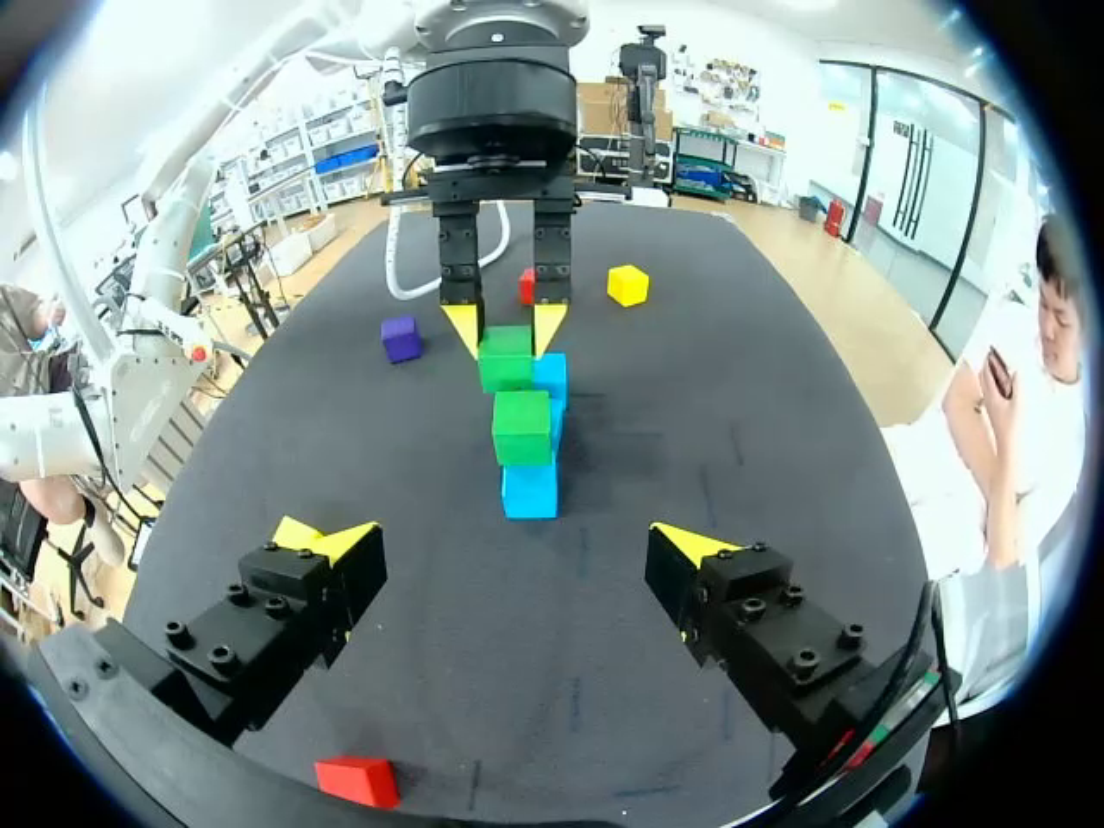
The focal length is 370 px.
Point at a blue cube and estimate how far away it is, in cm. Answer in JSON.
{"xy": [530, 490], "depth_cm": 19.4}
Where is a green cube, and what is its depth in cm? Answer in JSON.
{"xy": [523, 413], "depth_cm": 19.0}
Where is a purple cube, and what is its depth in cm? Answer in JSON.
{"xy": [401, 337], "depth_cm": 30.0}
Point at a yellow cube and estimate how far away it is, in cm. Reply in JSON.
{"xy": [627, 285], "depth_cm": 34.3}
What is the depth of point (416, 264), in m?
0.456
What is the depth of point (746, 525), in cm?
19.3
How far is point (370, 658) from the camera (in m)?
0.151
